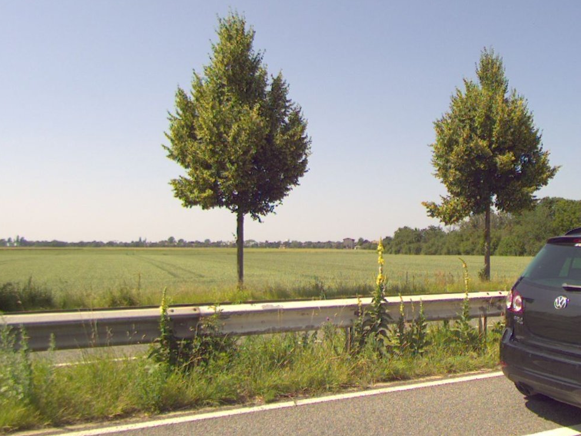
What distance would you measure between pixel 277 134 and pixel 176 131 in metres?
3.57

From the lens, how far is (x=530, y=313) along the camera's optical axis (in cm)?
430

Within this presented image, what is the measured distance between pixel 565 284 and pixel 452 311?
3.09 m

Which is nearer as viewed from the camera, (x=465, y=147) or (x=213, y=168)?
(x=213, y=168)

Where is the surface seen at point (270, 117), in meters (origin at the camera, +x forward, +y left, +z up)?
(21.36, 0.69, 3.51)

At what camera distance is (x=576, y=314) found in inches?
155

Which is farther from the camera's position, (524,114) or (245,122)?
(524,114)

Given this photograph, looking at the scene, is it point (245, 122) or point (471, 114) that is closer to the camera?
point (245, 122)

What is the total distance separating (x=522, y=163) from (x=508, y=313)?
23253 millimetres

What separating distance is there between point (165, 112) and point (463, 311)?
1716 centimetres

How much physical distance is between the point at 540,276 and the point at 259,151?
17282 mm

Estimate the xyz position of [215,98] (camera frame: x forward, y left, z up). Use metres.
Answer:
(22.13, 2.77, 4.27)

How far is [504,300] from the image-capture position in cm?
440

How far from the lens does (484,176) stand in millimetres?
26423

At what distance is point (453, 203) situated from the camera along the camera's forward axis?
26.0 m

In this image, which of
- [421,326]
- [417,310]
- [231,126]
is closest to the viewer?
[417,310]

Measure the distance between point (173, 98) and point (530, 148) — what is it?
1619cm

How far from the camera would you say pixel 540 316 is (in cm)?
411

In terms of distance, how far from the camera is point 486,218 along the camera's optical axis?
89.0ft

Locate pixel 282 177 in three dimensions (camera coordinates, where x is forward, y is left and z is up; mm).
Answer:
(21618, 244, 1426)

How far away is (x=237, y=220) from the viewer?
863 inches

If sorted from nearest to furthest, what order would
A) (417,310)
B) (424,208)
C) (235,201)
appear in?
(417,310) < (235,201) < (424,208)

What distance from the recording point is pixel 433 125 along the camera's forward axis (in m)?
27.5
